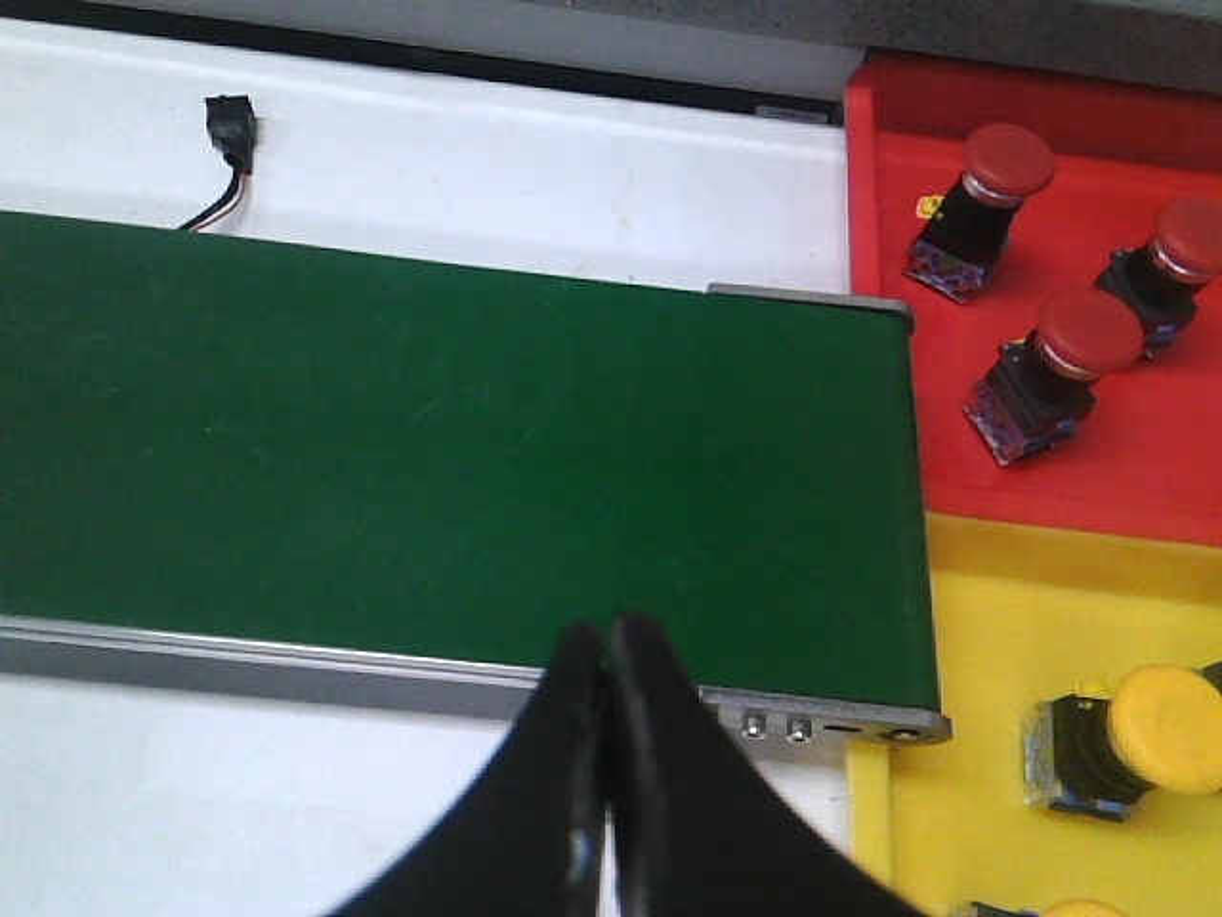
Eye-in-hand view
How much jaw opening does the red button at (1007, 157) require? 0.035 m.
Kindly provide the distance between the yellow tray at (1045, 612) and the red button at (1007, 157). 0.183 m.
